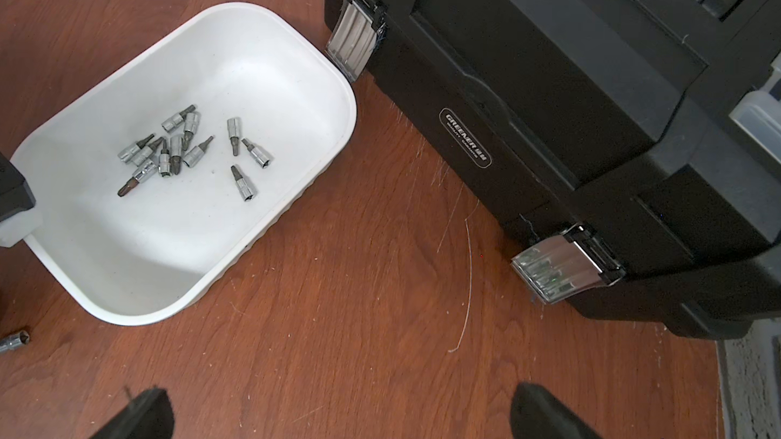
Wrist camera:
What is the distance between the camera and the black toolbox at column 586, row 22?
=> 203 millimeters
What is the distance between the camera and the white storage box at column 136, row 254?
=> 301 millimeters
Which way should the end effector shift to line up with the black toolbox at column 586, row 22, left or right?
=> right
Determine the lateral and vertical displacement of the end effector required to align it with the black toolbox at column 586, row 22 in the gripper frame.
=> 133 millimeters right, then 81 millimeters up
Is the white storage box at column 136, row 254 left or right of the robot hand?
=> left
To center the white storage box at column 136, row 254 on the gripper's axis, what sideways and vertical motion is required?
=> 174 millimeters left, then 82 millimeters down
